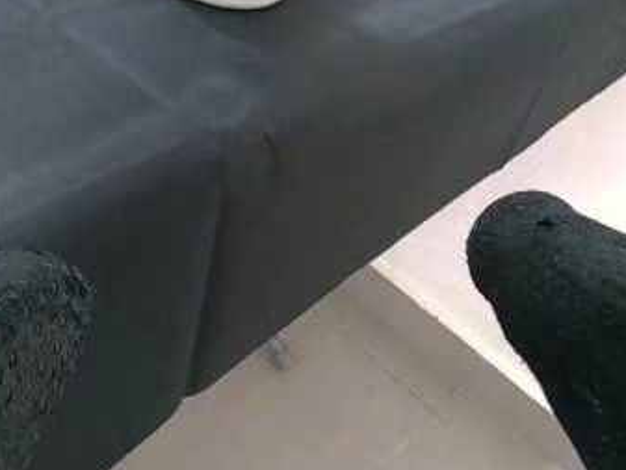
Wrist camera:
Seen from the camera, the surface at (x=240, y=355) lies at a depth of twenty-eight centimetres.
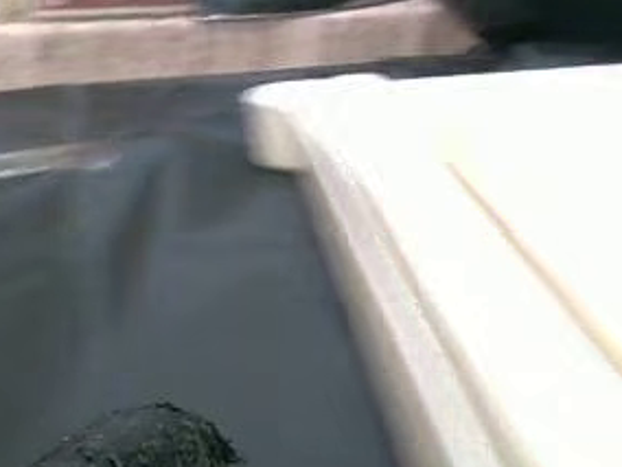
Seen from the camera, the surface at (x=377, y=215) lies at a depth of thirty-three centimetres.
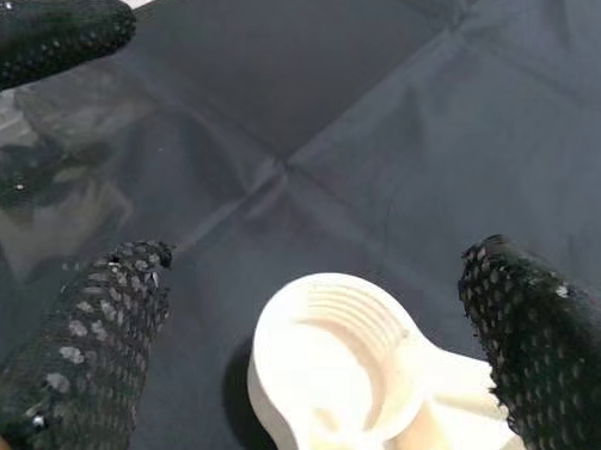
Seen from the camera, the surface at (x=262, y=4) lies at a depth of twenty-nine centimetres.
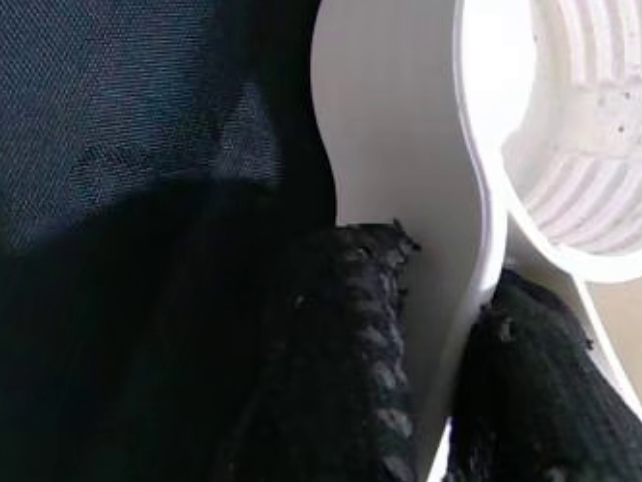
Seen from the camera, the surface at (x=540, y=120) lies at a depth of fifteen centimetres.
